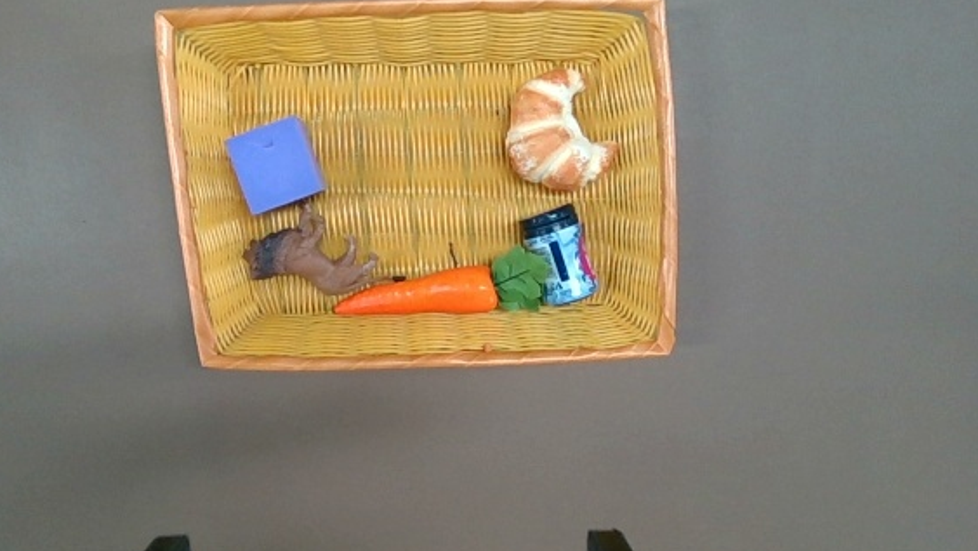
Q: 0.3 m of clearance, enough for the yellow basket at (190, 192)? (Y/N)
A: N
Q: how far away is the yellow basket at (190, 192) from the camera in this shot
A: 53.1 cm
